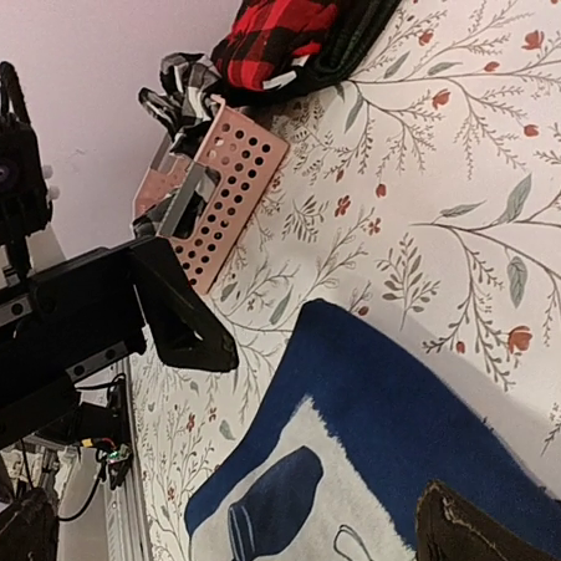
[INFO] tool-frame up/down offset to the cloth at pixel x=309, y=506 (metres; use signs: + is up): -0.09
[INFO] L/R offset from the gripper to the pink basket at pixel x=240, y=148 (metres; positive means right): 0.01
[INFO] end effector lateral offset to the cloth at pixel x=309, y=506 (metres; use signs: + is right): 0.04
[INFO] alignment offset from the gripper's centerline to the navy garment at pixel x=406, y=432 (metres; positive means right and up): (0.07, -0.03)
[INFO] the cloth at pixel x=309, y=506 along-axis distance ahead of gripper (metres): 0.06
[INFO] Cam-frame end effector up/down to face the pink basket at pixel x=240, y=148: up
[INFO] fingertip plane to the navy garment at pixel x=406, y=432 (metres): 0.06
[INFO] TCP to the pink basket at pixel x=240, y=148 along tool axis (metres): 0.35
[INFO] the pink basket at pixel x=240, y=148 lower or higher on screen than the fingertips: higher
